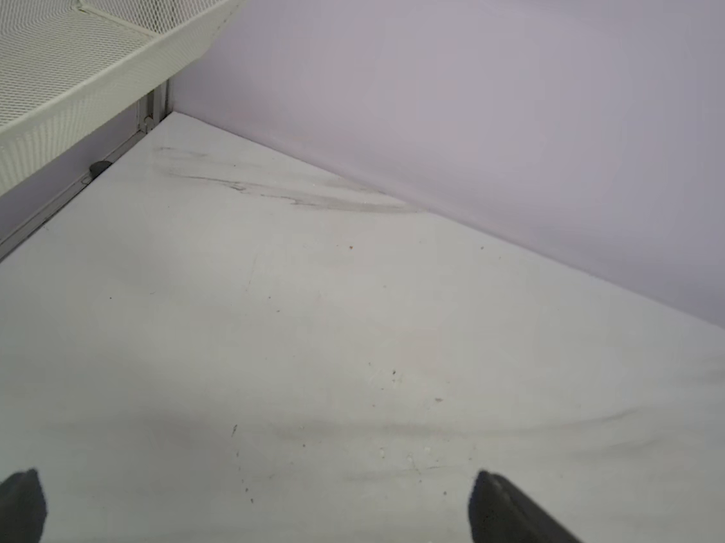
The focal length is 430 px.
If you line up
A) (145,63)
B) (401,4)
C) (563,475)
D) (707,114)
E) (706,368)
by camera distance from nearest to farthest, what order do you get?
(145,63), (563,475), (401,4), (707,114), (706,368)

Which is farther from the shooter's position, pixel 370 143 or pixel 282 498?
pixel 370 143

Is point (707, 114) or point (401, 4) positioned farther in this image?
point (707, 114)

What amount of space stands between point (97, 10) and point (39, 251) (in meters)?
0.172

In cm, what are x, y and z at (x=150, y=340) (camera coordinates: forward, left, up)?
(27.9, 14.8, -4.5)

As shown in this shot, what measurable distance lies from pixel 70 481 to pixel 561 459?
0.322 metres

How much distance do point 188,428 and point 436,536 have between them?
0.516 feet

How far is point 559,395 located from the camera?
39.4 centimetres

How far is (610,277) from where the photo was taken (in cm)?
55.8

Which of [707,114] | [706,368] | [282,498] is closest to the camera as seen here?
[282,498]

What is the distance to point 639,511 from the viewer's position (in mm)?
347

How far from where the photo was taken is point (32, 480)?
79 mm

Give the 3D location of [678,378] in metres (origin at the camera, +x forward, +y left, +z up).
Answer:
(0.462, -0.266, -0.086)

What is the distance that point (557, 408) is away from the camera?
15.07 inches

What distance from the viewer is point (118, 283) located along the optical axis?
0.297 metres

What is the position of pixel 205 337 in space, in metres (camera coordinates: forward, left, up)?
(0.298, 0.114, -0.044)

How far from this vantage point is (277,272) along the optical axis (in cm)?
36.7

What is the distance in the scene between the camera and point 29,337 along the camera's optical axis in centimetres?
24.5

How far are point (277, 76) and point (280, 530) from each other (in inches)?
16.30

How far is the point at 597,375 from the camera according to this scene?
0.427 m

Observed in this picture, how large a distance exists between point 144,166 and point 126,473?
0.912 feet

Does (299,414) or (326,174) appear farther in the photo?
(326,174)

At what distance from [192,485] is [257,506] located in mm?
39
